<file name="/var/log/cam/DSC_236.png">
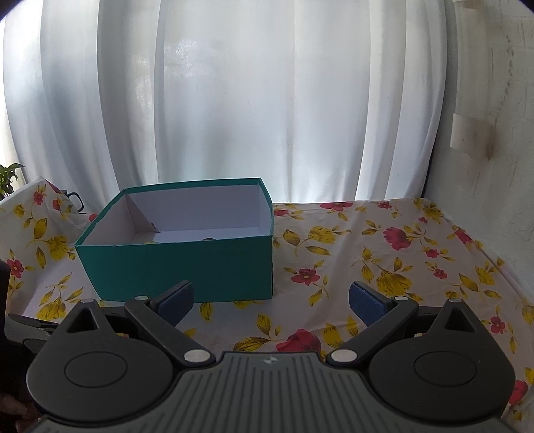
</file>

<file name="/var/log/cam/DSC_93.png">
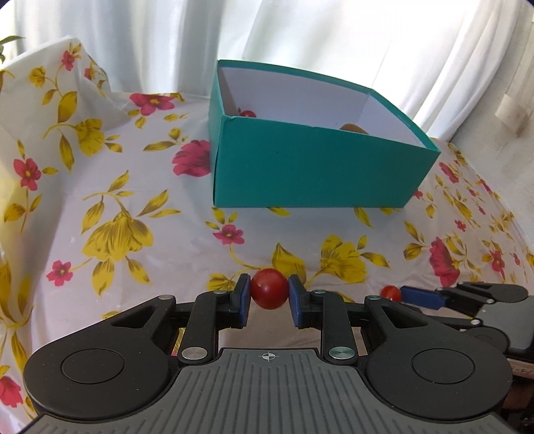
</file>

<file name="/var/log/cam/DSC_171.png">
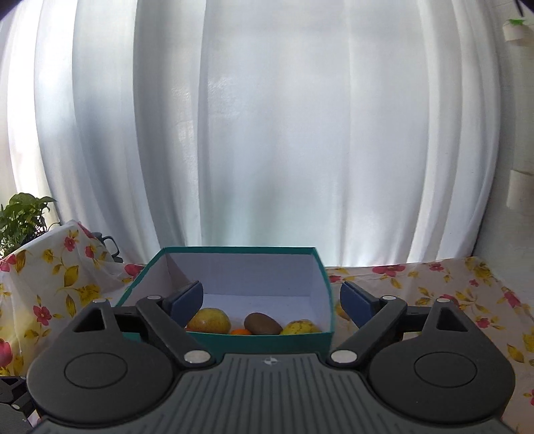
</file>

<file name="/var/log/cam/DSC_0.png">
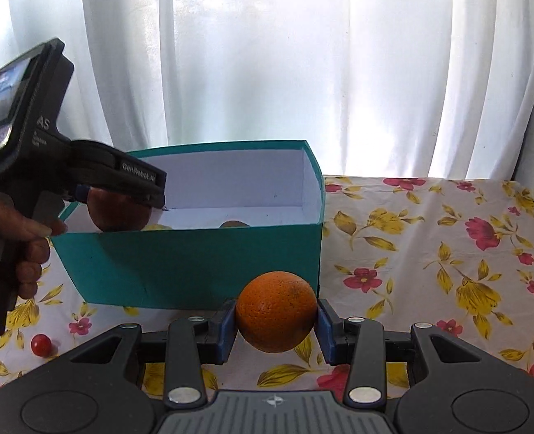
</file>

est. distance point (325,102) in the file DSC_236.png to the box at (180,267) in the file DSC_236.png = 43.4 centimeters.
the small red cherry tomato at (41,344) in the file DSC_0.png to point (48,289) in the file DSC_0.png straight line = 11.3 centimeters.
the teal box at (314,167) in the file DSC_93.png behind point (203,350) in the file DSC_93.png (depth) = 18.2 centimeters.
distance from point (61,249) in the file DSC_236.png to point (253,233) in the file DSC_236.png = 44.2 centimeters.
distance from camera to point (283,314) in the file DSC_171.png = 42.4 centimeters.
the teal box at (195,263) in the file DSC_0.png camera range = 27.4 centimeters.
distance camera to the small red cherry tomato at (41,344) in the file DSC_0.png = 24.9 centimeters.
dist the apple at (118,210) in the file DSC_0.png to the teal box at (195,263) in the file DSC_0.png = 8.5 centimeters.
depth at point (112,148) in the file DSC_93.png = 29.7 centimeters.
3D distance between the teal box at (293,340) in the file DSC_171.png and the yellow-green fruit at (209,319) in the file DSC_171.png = 15.0 centimeters.
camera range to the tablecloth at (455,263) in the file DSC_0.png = 34.7 centimeters.
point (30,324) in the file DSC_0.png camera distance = 28.8 centimeters.
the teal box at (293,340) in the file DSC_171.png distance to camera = 24.8 centimeters.
